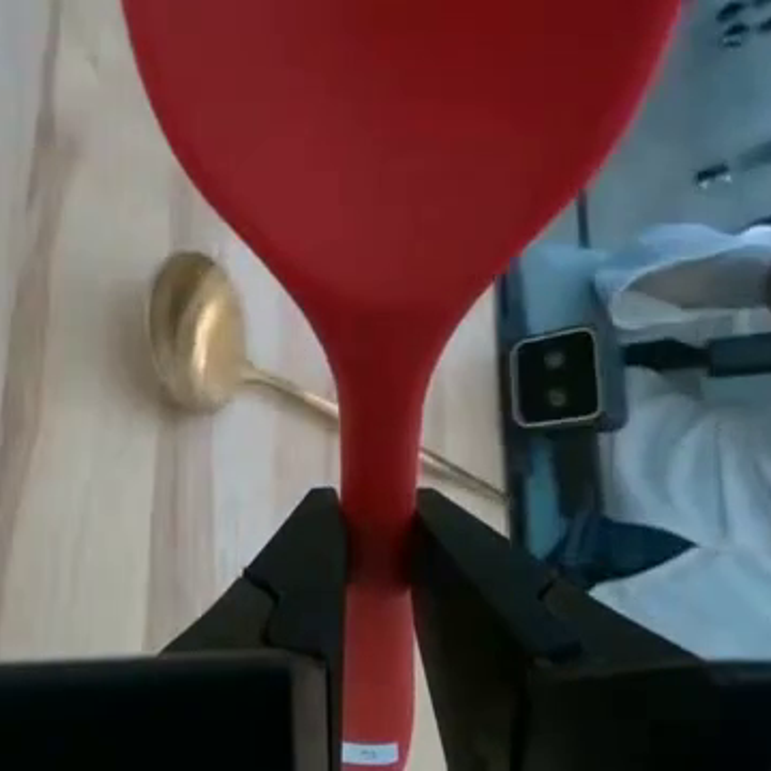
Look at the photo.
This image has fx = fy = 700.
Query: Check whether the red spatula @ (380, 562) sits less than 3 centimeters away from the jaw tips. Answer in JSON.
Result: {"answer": true}
